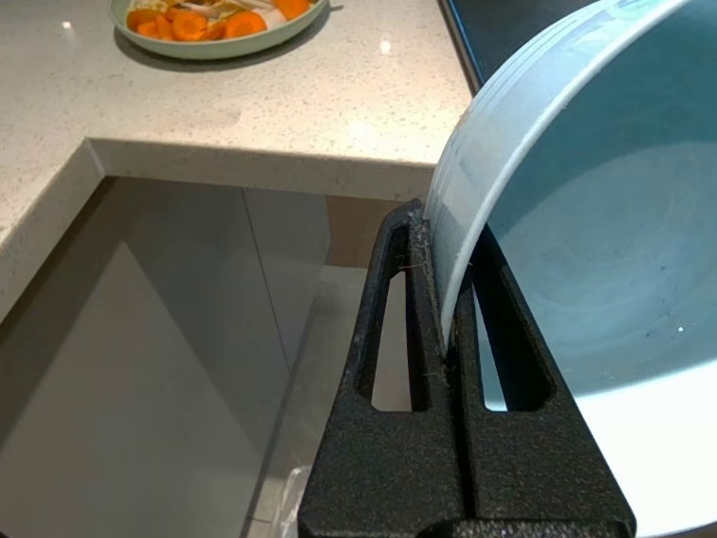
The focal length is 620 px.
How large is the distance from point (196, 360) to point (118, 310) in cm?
18.7

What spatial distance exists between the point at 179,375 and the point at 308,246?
498 mm

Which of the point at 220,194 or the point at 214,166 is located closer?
the point at 214,166

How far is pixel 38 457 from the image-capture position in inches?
18.53

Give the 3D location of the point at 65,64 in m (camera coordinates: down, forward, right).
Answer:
(-0.172, 0.523, -0.246)

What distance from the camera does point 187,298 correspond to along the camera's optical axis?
2.230 ft

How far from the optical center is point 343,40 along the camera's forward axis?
0.532 m

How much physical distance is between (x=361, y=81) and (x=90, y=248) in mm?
255

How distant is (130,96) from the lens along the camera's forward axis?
48.6 centimetres

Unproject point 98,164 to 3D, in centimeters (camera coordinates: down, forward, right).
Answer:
(-7.8, 46.8, -19.5)

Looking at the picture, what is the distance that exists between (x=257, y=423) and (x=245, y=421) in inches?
2.21

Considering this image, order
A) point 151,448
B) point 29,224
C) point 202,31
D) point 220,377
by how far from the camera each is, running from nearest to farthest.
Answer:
1. point 29,224
2. point 202,31
3. point 151,448
4. point 220,377

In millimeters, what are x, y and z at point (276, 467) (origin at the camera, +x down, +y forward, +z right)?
(356, 1120, -146)

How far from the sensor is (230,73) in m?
0.502

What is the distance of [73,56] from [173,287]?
0.784 ft

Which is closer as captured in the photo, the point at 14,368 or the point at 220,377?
the point at 14,368

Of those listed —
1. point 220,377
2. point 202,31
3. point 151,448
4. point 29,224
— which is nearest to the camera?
point 29,224

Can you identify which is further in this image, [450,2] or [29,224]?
[450,2]

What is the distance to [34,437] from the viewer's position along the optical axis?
18.23 inches

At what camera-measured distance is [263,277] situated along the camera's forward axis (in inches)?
36.08

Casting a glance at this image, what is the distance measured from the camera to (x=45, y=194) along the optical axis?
417 millimetres

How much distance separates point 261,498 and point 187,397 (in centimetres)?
44.5

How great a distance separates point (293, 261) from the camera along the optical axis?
106.2 centimetres
